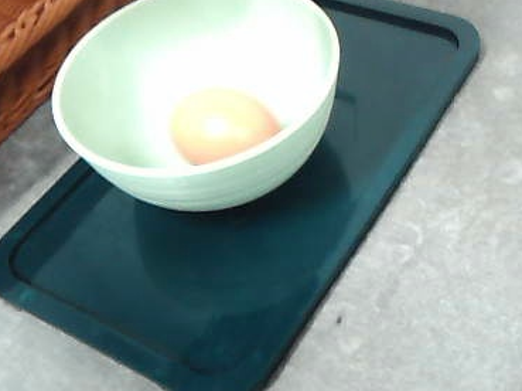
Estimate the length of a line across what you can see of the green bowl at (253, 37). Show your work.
Real size ≈ 12.7 cm
Edges: (53, 94), (333, 94)
Size in the image = 333 - 53 = 280 px
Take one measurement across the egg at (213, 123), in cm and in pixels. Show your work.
Real size ≈ 5.1 cm
Edges: (171, 137), (265, 106)
Size in the image = √((265 - 171)² + (137 - 106)²) = 99 px
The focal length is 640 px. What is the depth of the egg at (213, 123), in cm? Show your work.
Depth = focal length × real size / size in the image = 640 × 5.1 / 99 = 33.0 cm
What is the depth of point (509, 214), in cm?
30.6
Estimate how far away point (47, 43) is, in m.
0.358
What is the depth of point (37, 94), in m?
0.377
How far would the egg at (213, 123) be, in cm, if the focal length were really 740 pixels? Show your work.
Depth = focal length × real size / size in the image = 740 × 5.1 / 99 = 38.1 cm
